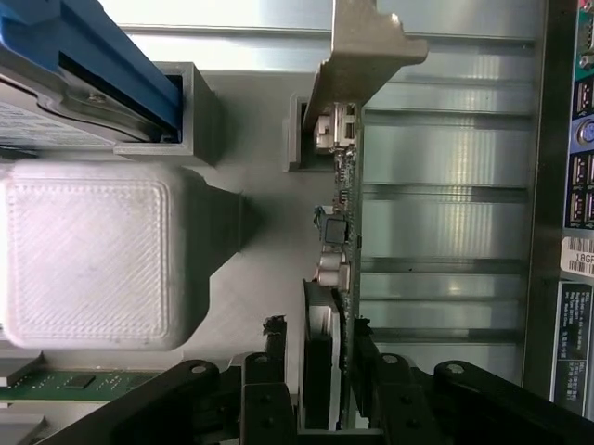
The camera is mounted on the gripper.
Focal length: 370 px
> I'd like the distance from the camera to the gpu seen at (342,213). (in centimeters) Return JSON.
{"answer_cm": 13.3}
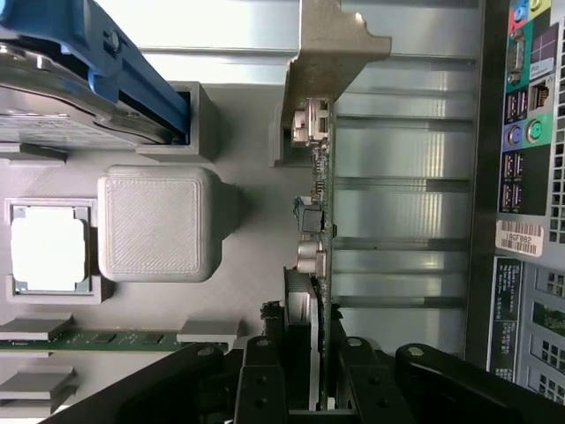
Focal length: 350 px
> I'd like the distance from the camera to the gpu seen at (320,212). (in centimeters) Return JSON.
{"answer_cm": 13.6}
